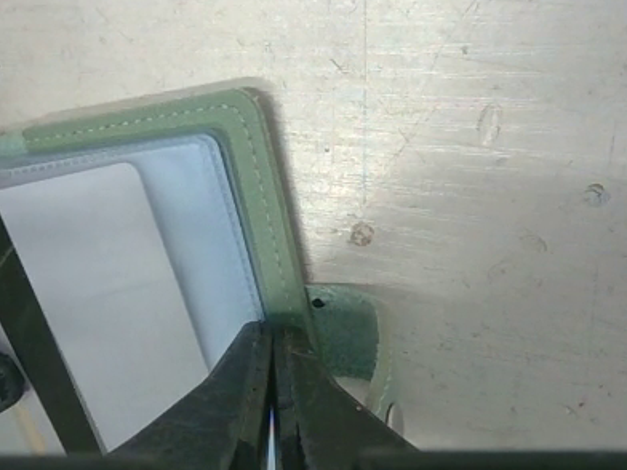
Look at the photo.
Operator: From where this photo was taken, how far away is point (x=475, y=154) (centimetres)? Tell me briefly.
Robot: From where the picture was taken, point (x=475, y=154) is about 12.5 centimetres away.
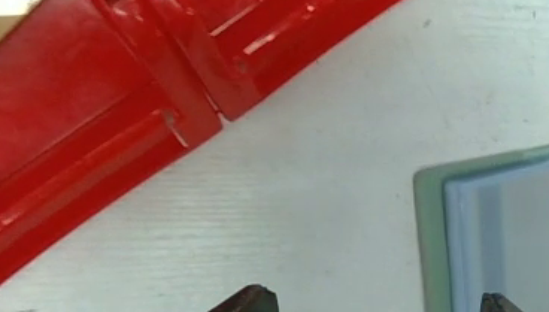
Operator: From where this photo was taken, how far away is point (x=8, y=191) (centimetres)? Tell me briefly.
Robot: From where the picture was taken, point (x=8, y=191) is about 24.5 centimetres away.
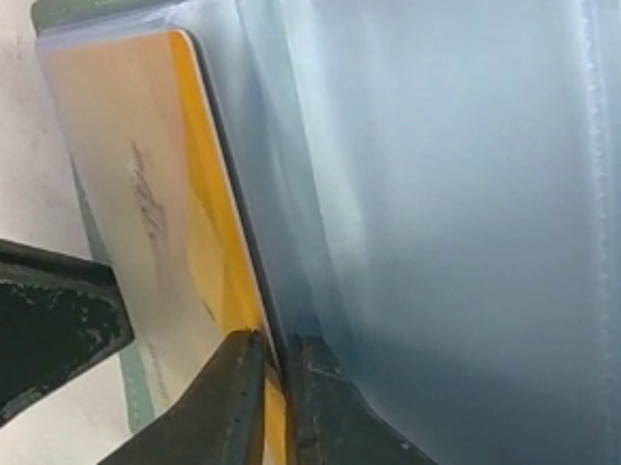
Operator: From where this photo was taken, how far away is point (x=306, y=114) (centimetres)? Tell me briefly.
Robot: From where the picture was taken, point (x=306, y=114) is about 13.4 centimetres away.
